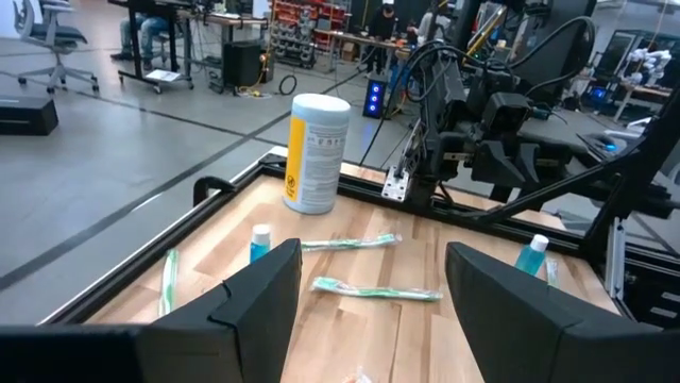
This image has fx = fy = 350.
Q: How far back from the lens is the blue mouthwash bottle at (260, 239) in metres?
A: 0.46m
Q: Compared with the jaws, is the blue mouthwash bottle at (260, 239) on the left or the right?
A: left
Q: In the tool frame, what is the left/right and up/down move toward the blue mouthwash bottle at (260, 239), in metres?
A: left 0.12m; down 0.16m
